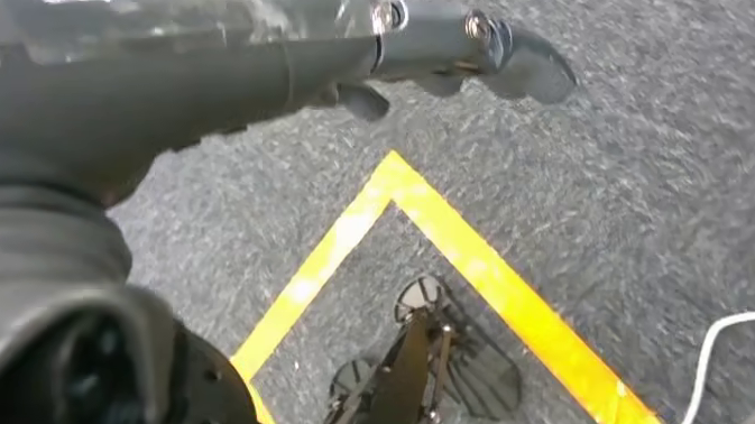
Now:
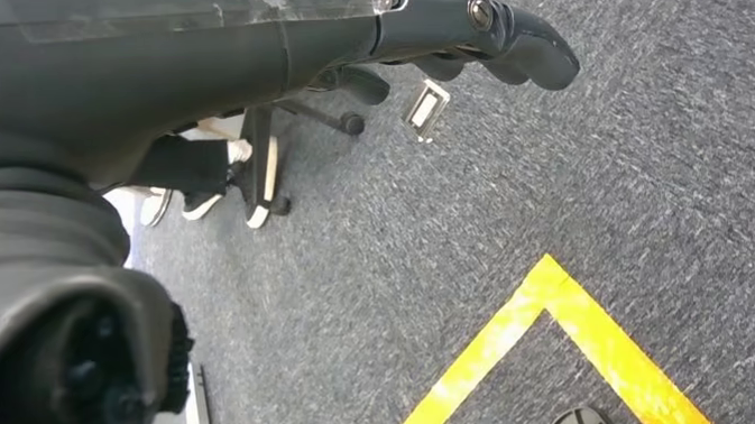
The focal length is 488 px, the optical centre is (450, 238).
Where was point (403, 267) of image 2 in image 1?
[255, 170]
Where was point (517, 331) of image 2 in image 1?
[369, 220]
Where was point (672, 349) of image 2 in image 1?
[492, 223]
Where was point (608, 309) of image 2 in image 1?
[444, 195]
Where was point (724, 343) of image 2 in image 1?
[529, 215]
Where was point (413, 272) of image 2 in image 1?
[265, 174]
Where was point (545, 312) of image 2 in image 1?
[392, 202]
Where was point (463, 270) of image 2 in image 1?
[316, 170]
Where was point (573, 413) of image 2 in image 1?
[417, 281]
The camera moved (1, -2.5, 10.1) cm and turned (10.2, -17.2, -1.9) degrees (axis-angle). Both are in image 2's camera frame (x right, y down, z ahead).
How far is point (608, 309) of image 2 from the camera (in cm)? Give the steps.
In image 1: (444, 195)
Lens distortion: small
Without the rotation = (444, 195) rotated by (-10.2, 17.2, 1.9) degrees = (595, 285)
Parallax in y = 285 - 309 = -24 px
Pixels from centre = 285 - 238 = 47 px
Depth = (focal length * move down - pixels from centre * move ahead) / parallax = (488 * (-2.5) - 47 * 10.1) / (-24) = (-1220 - 474.7) / (-24) = -1694.7 / (-24) = 70.6 cm
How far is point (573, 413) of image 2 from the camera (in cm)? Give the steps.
In image 1: (417, 281)
Lens distortion: small
Without the rotation = (417, 281) rotated by (-10.2, 17.2, 1.9) degrees = (564, 375)
Parallax in y = 375 - 413 = -38 px
Pixels from centre = 375 - 238 = 137 px
Depth = (focal length * move down - pixels from centre * move ahead) / parallax = (488 * (-2.5) - 137 * 10.1) / (-38) = (-1220 - 1383.7) / (-38) = -2603.7 / (-38) = 68.5 cm
